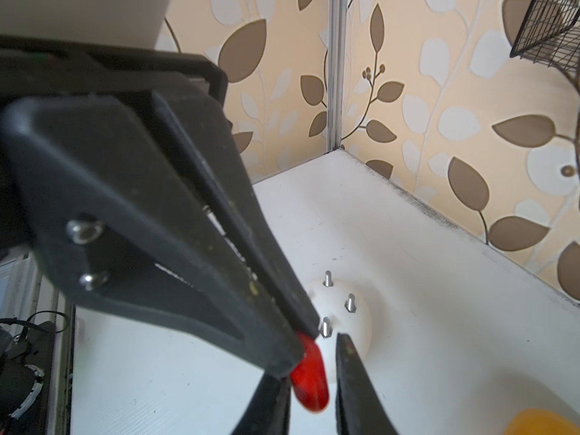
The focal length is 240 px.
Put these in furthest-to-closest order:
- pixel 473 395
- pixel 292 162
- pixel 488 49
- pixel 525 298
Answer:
pixel 292 162 → pixel 525 298 → pixel 488 49 → pixel 473 395

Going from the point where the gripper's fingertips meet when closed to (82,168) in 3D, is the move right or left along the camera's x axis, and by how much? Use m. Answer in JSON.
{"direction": "left", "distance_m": 0.052}

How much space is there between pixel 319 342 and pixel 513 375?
0.925ft

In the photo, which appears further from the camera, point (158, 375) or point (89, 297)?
point (158, 375)

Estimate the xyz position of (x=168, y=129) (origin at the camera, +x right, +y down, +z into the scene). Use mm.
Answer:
(-35, -24, 73)

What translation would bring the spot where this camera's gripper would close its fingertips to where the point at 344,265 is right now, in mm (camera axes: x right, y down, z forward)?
(99, 38, 372)

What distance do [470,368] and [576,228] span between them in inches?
10.66

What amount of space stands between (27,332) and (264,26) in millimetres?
686

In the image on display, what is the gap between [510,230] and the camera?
42.4 cm

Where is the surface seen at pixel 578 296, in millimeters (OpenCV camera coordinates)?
(497, 127, 378)

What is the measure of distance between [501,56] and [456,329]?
0.400 metres

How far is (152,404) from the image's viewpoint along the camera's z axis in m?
0.352

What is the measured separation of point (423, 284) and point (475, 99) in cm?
31.5

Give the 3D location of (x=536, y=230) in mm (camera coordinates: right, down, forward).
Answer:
(434, 22, 391)

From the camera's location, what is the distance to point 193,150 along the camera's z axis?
7.1cm

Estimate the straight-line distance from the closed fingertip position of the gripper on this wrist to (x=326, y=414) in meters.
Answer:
0.034

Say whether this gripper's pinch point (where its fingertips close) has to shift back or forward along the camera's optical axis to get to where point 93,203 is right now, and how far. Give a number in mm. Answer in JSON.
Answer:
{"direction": "back", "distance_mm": 38}

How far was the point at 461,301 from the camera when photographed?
0.391 metres

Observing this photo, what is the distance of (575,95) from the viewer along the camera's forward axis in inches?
11.46

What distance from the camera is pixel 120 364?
39.4 centimetres

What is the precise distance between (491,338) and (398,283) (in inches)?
5.81

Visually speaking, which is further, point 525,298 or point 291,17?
point 291,17

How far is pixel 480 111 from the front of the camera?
1.290 feet

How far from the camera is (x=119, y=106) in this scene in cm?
6.4

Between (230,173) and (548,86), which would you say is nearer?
(230,173)

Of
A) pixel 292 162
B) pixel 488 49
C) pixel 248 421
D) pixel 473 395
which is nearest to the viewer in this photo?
pixel 248 421

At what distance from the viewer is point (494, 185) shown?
41.6 centimetres
